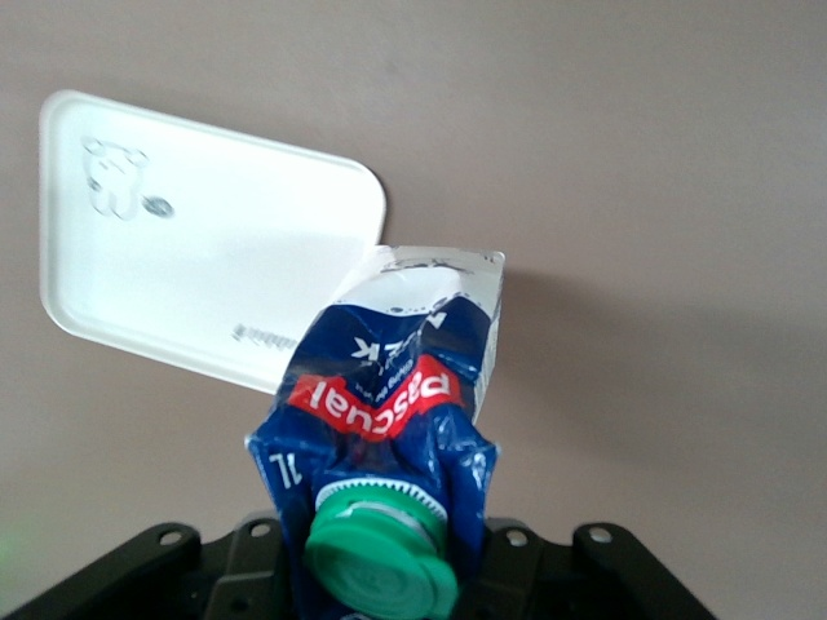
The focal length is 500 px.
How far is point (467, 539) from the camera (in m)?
0.112
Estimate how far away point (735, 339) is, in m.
0.398
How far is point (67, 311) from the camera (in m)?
0.488
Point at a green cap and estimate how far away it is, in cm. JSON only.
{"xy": [381, 557], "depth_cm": 10.3}
